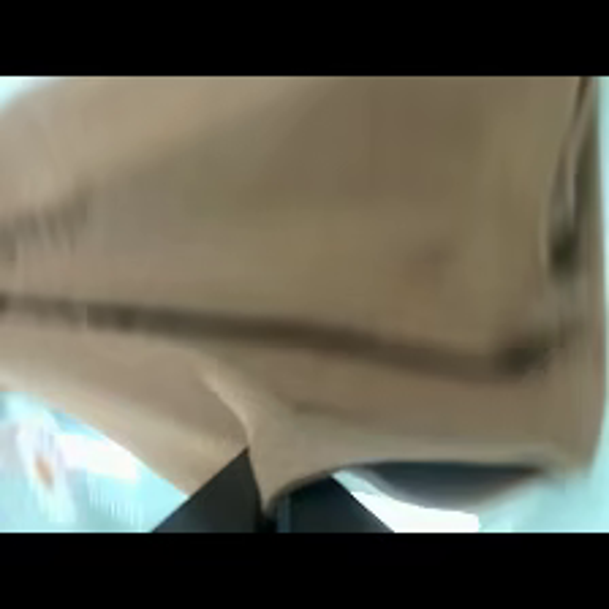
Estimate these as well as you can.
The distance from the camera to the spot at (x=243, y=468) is 16.8 centimetres.
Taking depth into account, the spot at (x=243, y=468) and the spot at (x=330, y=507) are 3.3 centimetres apart.
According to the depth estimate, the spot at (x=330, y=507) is 14.3 centimetres from the camera.
